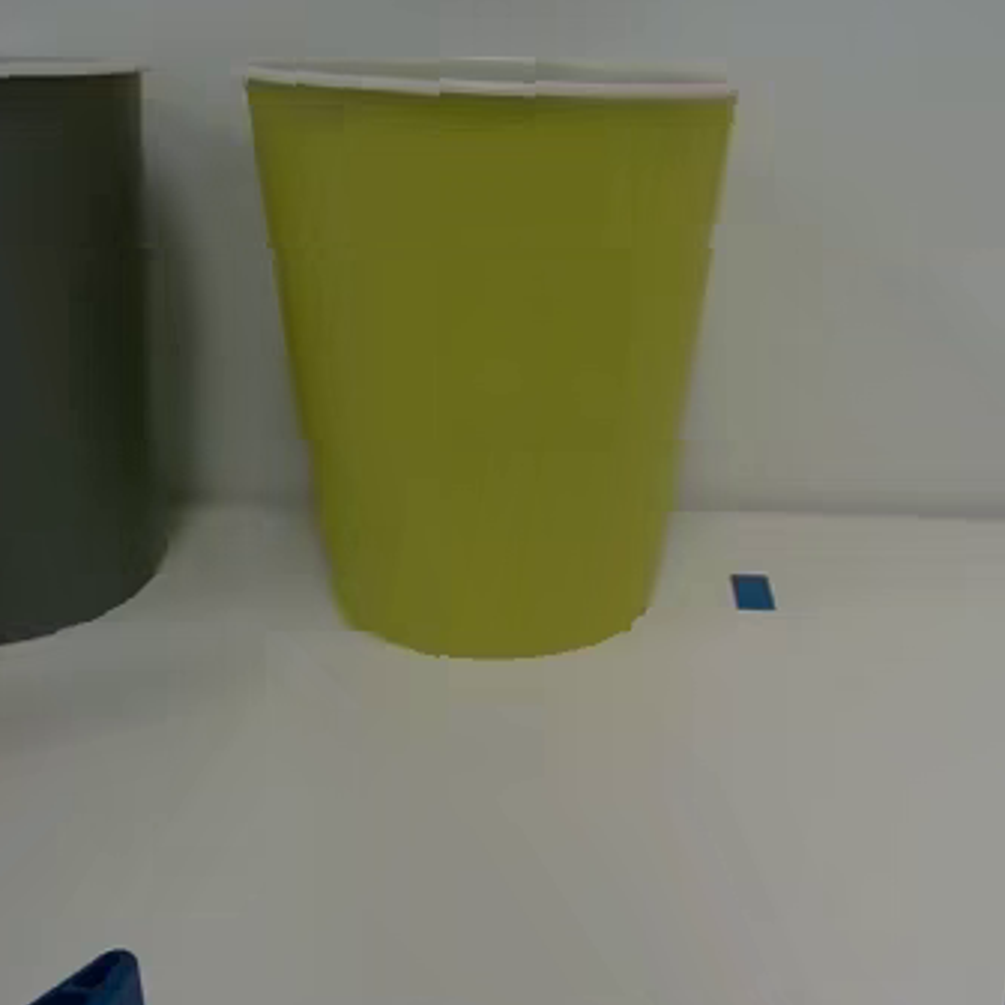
Prompt: Quick check: width of the light green bin near 498,363? Give it in inches. Tell me briefly.
Response: roughly 6.8 inches

Prompt: What's the range from the camera to the light green bin near 498,363? Give it in inches. Tell me briefly.
Response: Estimated at 17.7 inches.

Prompt: How far into the scene is the gray bin near 1,363, counting from the camera? Give it in inches. Tell me briefly.
Response: About 18.0 inches.

